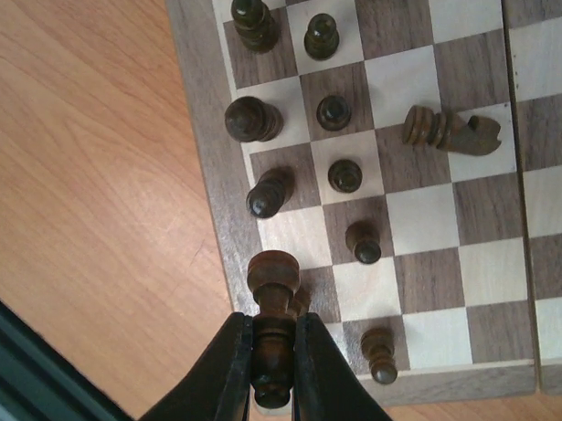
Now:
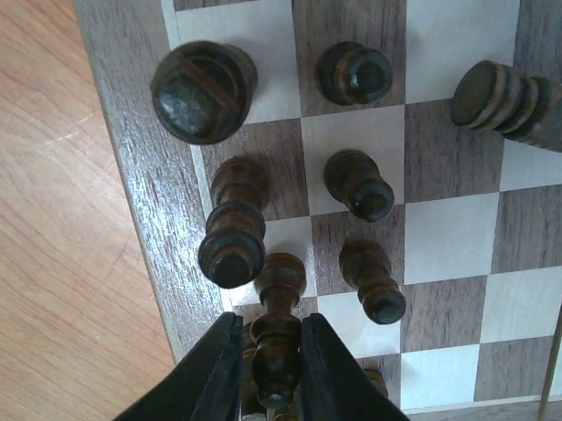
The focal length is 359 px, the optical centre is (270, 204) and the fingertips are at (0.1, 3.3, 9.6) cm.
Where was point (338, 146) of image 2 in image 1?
[335, 158]
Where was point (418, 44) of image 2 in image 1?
[376, 93]
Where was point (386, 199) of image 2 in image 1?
[354, 177]
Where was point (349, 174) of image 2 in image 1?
[336, 167]
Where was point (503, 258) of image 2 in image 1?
[467, 233]
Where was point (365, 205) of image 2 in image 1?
[343, 182]
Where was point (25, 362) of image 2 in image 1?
[131, 333]
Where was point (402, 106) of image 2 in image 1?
[373, 130]
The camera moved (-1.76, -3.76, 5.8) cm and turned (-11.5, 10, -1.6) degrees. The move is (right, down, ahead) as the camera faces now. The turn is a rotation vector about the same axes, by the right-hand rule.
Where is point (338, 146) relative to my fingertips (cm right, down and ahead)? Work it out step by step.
Match in image 1: (335, 158)
Lens distortion: small
Corrected for the turn = (335, 158) rotated by (11.5, -10, 1.6) degrees = (275, 84)
Shift in x = 275 - 338 = -63 px
Pixels from centre = 275 - 270 = 5 px
Depth = (focal length * move right - pixels from centre * move ahead) / shift = (359 * (-1.76) - 5 * 5.8) / (-63) = (-631.84 - 29) / (-63) = -660.84 / (-63) = 10.5 cm
Right of the camera = (x - centre x) * depth / focal length = (338 - 270) * 10.5 / 359 = 2.0 cm
Down from the camera = (y - centre y) * depth / focal length = (146 - 204) * 10.5 / 359 = -1.7 cm
From the fingertips = (right, down, depth) - fingertips = (2.0, -1.7, 10.5) - (0.1, 3.3, 9.6) = (1.9, -5.0, 0.9) cm
Between the fingers? no
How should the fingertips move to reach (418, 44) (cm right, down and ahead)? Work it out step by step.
Match in image 1: (376, 93)
Lens distortion: small
Corrected for the turn = (376, 93) rotated by (11.5, -10, 1.6) degrees = (321, 16)
Shift in x = 321 - 418 = -97 px
Pixels from centre = 321 - 270 = 51 px
Depth = (focal length * move right - pixels from centre * move ahead) / shift = (359 * (-1.76) - 51 * 5.8) / (-97) = (-631.84 - 295.8) / (-97) = -927.64 / (-97) = 9.6 cm
Right of the camera = (x - centre x) * depth / focal length = (418 - 270) * 9.6 / 359 = 4.0 cm
Down from the camera = (y - centre y) * depth / focal length = (44 - 204) * 9.6 / 359 = -4.3 cm
From the fingertips = (right, down, depth) - fingertips = (4.0, -4.3, 9.6) - (0.1, 3.3, 9.6) = (3.9, -7.6, 0.0) cm
Between the fingers? no
